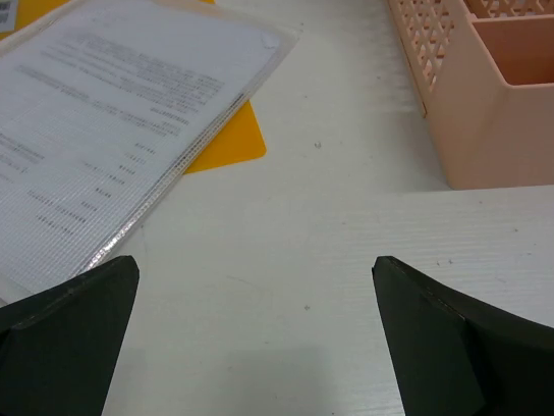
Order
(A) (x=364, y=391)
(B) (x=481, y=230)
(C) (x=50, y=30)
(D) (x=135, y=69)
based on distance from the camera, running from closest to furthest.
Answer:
(A) (x=364, y=391) → (B) (x=481, y=230) → (D) (x=135, y=69) → (C) (x=50, y=30)

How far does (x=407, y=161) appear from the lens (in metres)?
0.294

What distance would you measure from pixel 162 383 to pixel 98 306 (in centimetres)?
11.1

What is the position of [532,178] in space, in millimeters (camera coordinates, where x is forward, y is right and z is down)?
(270, 172, -19)

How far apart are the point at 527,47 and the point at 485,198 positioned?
99 millimetres

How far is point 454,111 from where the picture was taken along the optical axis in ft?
0.868

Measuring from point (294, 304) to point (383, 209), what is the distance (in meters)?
0.091

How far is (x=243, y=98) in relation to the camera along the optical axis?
0.337 metres

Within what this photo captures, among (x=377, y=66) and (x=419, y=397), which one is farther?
(x=377, y=66)

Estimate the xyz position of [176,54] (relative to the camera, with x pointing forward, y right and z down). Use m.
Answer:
(0.368, -0.093, -0.141)

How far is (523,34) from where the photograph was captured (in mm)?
251

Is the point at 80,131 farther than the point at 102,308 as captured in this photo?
Yes

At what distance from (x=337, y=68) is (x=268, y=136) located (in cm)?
10.3

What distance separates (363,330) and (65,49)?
35.7 cm

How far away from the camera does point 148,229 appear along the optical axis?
10.44 inches

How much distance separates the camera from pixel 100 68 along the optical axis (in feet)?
1.163

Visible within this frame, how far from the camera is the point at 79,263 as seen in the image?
24.3 centimetres

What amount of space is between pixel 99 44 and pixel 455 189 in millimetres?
338

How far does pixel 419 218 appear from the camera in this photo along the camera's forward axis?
0.865 ft

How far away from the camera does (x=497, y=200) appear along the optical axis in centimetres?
27.0

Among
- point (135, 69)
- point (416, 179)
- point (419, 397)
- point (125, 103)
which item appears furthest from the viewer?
point (135, 69)

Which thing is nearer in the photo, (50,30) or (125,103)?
(125,103)

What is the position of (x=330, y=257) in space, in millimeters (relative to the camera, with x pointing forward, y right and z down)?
(248, 33, 31)
